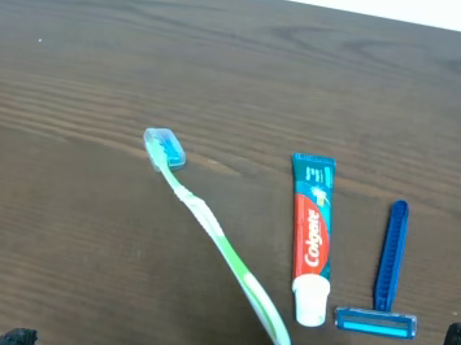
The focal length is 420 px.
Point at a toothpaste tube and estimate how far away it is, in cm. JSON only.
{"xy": [313, 167], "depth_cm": 31.7}
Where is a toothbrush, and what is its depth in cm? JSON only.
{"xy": [164, 147], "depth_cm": 31.8}
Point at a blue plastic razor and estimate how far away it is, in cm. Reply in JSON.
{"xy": [377, 322], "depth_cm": 24.2}
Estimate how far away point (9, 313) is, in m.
0.230
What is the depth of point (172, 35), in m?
0.462
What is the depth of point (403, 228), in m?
0.291
